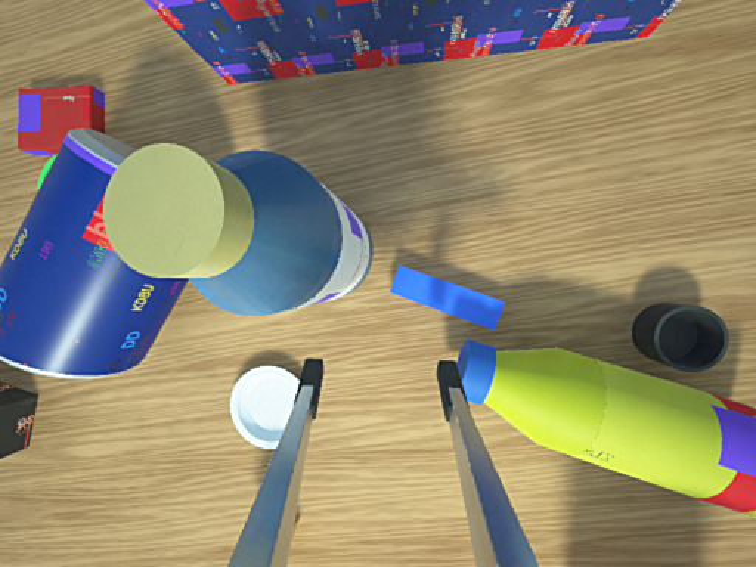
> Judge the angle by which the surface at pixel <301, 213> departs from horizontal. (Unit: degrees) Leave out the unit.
59
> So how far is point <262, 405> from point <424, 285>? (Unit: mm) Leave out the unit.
126
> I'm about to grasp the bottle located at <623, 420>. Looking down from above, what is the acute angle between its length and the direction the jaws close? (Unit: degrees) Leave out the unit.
15
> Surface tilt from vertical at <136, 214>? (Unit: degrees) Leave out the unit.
90
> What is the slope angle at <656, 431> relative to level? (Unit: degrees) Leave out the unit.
11
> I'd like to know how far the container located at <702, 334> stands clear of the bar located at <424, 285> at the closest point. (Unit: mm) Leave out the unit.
70
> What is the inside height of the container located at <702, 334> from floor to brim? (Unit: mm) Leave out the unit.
16
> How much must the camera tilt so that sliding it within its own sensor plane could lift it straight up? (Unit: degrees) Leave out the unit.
82
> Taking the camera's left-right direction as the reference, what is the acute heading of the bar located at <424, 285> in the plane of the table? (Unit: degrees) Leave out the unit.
19
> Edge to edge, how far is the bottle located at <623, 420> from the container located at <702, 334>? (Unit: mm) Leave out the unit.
7
